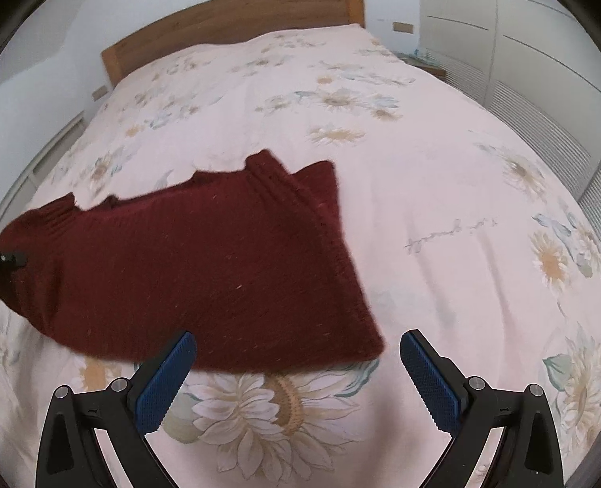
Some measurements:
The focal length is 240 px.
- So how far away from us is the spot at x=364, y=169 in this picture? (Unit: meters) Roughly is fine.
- 0.29 meters
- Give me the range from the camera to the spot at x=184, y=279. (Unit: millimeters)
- 212 millimeters
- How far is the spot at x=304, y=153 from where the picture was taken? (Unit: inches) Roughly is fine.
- 12 inches
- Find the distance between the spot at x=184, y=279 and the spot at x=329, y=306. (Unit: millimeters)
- 137 millimeters
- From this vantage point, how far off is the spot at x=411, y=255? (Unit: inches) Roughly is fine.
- 8 inches
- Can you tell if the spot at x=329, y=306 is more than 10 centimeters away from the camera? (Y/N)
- Y
